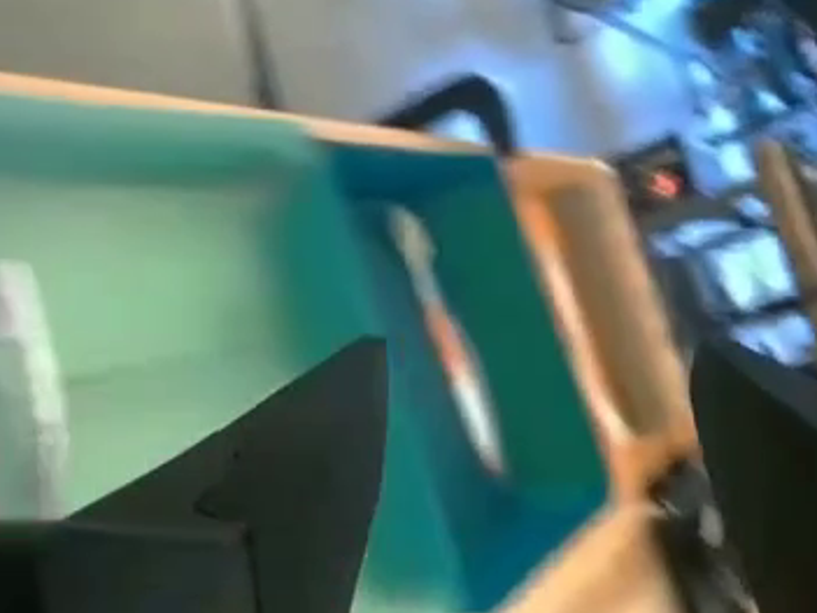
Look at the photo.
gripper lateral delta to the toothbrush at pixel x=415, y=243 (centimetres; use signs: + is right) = -5.9
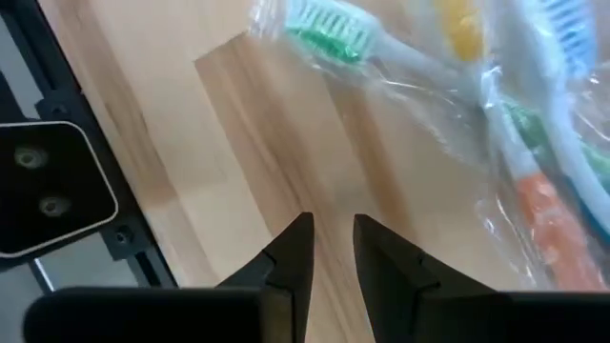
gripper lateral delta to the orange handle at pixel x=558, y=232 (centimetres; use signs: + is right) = 6.9
